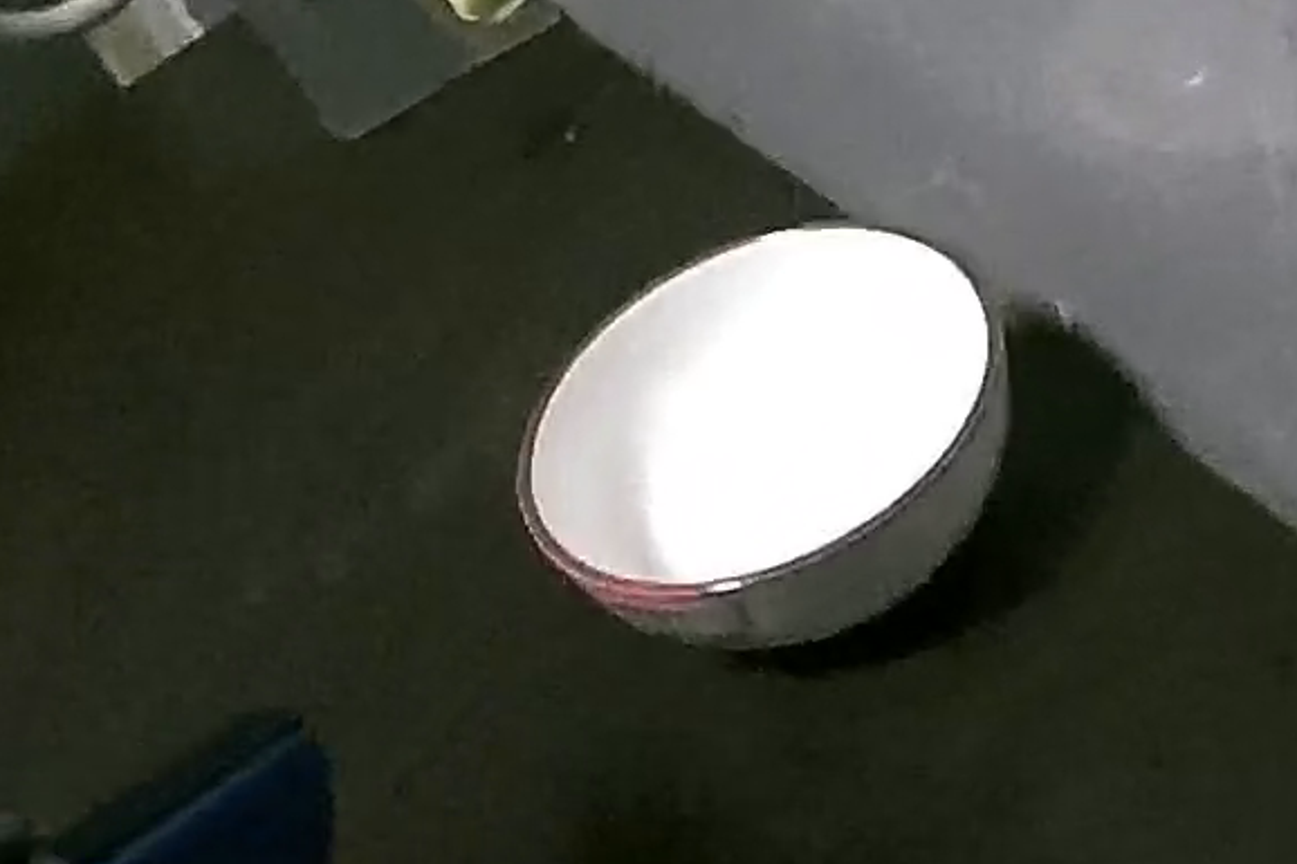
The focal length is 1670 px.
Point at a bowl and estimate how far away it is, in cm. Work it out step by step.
Position in the image: (770, 447)
Endpoints: (610, 609), (954, 264)
Size in pixels = sqrt((954 - 610)**2 + (609 - 264)**2) = 487 px
Actual size ~ 8.4 cm
Distance from the camera = focal length * actual size / size in pixels = 1670 * 8.4 / 487 = 28.8 cm
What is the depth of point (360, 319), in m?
0.422
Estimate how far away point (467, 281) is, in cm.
41.5
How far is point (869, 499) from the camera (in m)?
0.257
